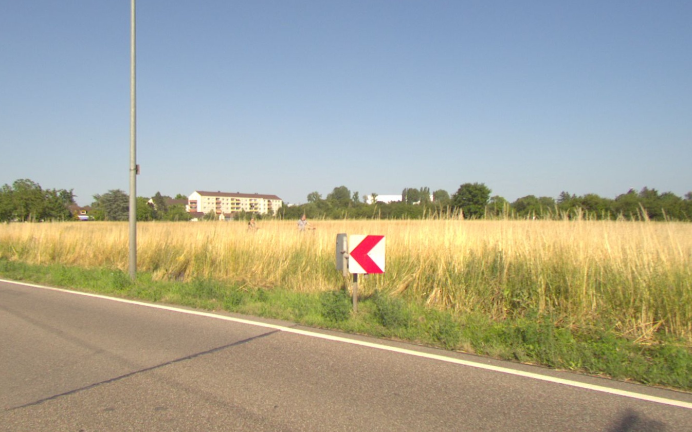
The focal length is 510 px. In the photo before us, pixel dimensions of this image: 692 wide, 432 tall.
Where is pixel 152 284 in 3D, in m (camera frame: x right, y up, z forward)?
(-3.88, -1.33, 9.91)

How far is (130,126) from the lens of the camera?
10036mm

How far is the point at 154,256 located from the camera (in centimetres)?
1177

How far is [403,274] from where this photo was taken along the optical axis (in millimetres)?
7398

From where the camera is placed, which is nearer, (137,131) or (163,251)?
(137,131)

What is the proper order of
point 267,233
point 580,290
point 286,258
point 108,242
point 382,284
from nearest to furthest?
1. point 580,290
2. point 382,284
3. point 286,258
4. point 267,233
5. point 108,242

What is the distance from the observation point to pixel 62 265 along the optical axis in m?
13.3

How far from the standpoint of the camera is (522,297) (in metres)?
6.84

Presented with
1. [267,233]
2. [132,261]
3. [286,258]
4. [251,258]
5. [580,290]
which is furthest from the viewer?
[132,261]

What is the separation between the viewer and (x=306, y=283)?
9.26 metres

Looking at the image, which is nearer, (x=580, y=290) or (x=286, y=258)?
(x=580, y=290)

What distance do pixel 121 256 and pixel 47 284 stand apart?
2039mm

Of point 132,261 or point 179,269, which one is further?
point 132,261

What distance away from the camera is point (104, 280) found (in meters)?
10.6

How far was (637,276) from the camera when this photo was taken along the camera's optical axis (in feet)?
20.8

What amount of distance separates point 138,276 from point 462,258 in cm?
653

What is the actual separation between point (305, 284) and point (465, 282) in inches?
116

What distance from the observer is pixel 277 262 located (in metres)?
9.54

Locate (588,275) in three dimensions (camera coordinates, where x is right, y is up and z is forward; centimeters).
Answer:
(277, -67, 634)

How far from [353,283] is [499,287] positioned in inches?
92.2

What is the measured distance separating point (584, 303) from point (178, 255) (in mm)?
8634

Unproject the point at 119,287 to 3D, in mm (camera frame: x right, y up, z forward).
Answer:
(-4261, -1326, 9236)

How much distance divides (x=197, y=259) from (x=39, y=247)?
726cm
